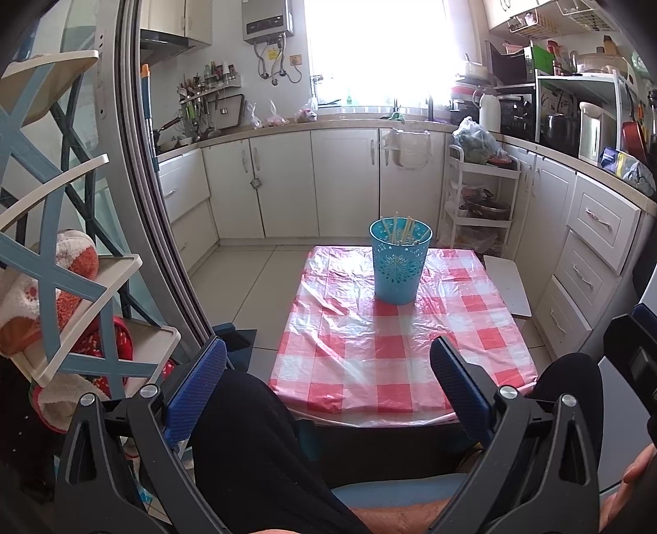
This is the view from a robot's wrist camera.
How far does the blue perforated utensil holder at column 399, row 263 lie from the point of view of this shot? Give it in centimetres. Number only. 47.6
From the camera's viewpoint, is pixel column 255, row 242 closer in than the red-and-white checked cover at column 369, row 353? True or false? false
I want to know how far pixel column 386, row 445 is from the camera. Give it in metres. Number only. 0.614
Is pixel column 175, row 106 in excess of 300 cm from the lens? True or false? false
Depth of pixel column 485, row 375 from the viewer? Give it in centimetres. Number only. 7.5
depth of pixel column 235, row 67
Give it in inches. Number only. 56.1
